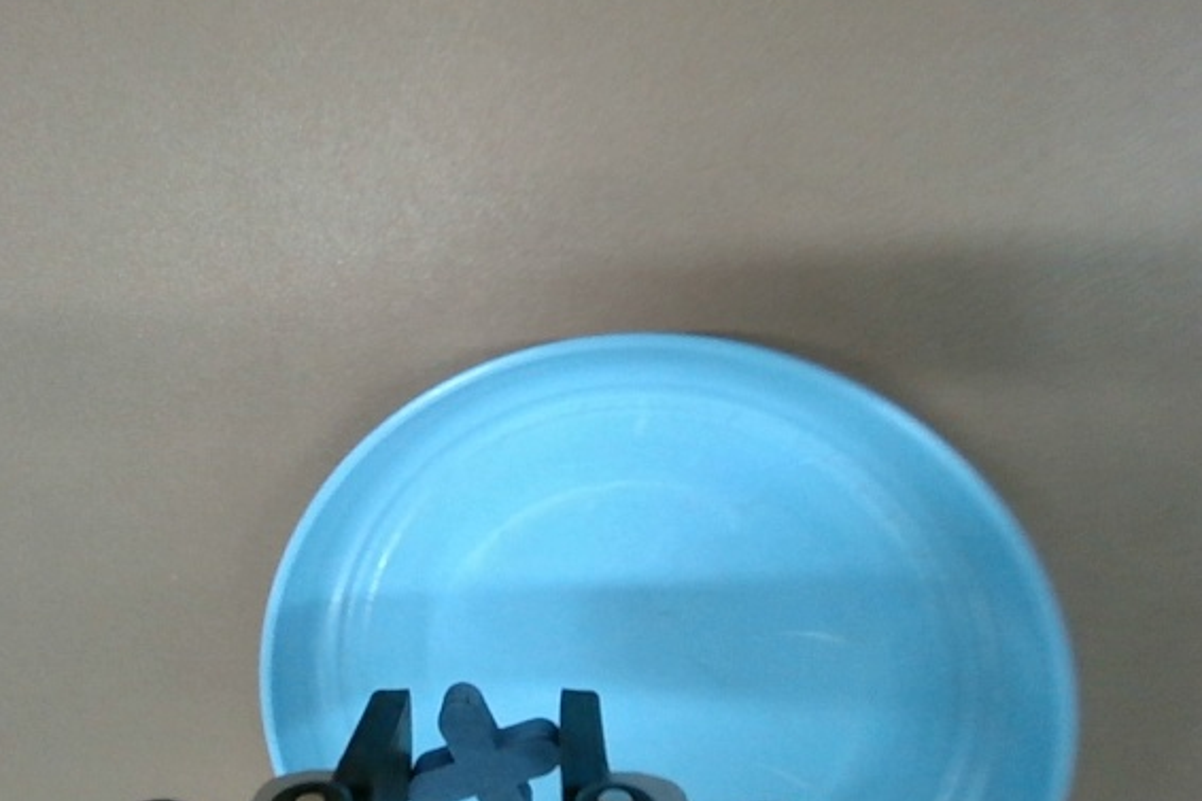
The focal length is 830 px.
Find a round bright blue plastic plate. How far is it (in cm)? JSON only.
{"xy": [699, 532], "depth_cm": 21.3}
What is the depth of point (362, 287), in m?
0.22
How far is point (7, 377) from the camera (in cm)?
23.8
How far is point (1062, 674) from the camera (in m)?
0.18
